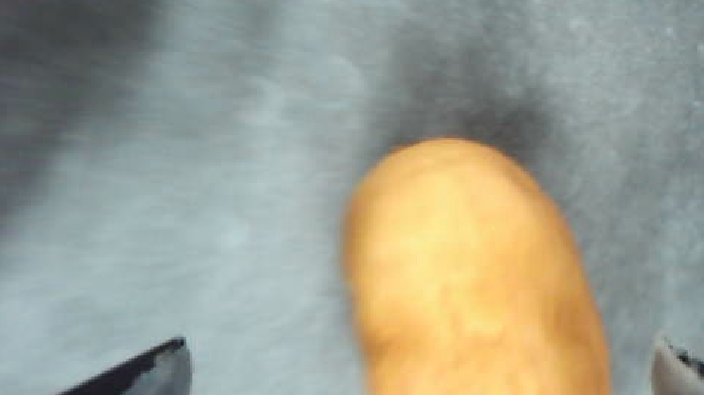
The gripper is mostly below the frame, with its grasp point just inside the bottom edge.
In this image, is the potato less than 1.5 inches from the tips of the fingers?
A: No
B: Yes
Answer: B
